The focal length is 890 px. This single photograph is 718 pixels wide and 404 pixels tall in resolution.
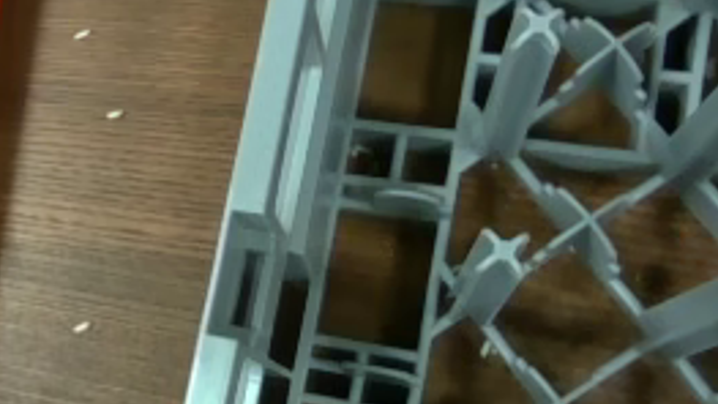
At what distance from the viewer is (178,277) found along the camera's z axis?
0.30 meters

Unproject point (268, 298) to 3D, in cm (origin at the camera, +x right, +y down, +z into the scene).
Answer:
(-2.3, 2.5, 22.6)

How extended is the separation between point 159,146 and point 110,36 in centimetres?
4.9

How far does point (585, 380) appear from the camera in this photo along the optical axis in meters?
0.29

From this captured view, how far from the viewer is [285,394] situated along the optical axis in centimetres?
27.8

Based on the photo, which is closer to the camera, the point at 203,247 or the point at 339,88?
the point at 339,88

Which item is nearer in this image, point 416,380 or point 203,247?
point 416,380

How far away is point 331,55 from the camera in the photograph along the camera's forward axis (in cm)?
24.0

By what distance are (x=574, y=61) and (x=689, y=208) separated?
5.7 centimetres

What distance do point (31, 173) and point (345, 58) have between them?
124 mm

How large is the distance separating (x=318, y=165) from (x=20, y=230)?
12.9cm

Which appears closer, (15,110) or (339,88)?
(339,88)

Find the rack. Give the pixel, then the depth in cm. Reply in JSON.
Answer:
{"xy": [648, 211], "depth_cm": 30.0}

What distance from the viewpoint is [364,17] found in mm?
303

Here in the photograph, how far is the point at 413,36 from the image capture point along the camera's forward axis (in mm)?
318

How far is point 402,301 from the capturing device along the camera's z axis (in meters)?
0.29

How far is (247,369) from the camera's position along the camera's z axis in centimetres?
21.2

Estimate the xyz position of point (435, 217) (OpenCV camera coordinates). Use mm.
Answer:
(22, 5, 292)
